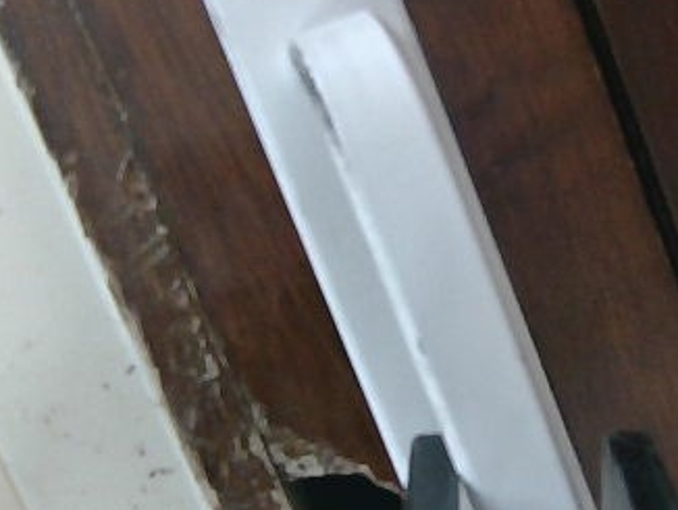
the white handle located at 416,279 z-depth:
5 inches
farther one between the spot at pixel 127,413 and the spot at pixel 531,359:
the spot at pixel 127,413
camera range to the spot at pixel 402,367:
6 inches
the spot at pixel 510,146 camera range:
7 inches
